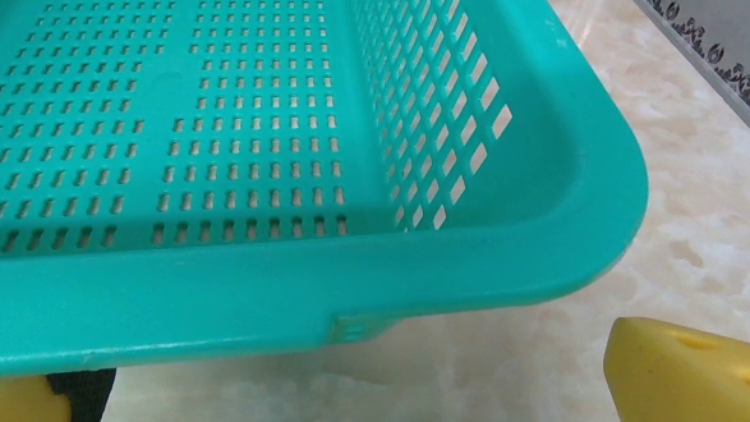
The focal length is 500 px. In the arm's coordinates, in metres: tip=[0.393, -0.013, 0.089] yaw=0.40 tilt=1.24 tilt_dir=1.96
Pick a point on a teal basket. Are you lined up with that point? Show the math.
Teal basket: pixel (274, 106)
Going straight down, the gripper lands at: (361, 343)
Offset right in the picture: about -0.038 m
Offset up in the picture: about 0.150 m
Picture right, in the arm's axes = (cos(yaw), sin(yaw)) = (cos(0.40), sin(0.40)) = (0.921, 0.389)
Picture up, in the arm's axes = (-sin(yaw), cos(yaw)) = (-0.389, 0.921)
Move = offset right * picture right + offset up * picture up = -0.038 * (0.921, 0.389) + 0.150 * (-0.389, 0.921) = (-0.093, 0.123) m
New position = tip + move = (0.393, -0.013) + (-0.093, 0.123) = (0.300, 0.110) m
Length of the move = sqrt((-0.093)^2 + 0.123^2) = 0.154 m
Lined up (within 0.02 m)? 0.154 >= 0.02, so no
